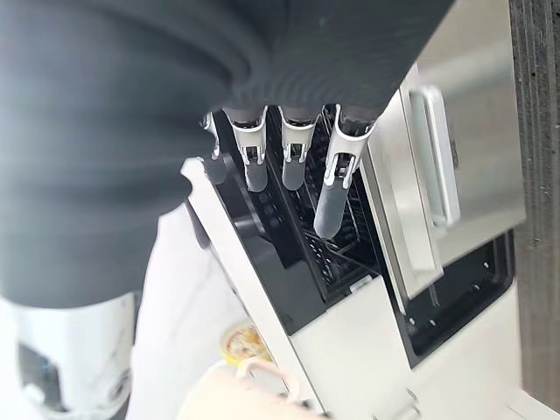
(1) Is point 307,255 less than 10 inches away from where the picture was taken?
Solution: Nope
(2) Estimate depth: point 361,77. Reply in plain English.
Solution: Depth: 2.9 inches.
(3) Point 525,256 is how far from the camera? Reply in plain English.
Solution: 30.1 inches or so.
